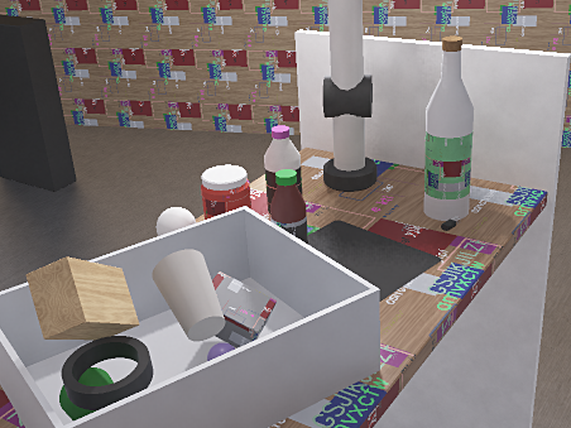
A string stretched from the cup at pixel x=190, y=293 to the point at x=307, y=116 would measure 79.3 cm.
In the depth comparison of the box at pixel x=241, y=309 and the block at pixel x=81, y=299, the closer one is the block.
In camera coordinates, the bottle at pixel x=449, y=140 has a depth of 127.9 cm.
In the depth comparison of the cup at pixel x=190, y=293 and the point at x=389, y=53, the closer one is the cup at pixel x=190, y=293.
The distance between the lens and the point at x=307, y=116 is 164.4 cm.
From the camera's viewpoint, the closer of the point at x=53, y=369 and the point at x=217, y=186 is the point at x=53, y=369.
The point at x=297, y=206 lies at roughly 114.6 cm from the camera.
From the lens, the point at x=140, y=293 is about 110.3 cm away.
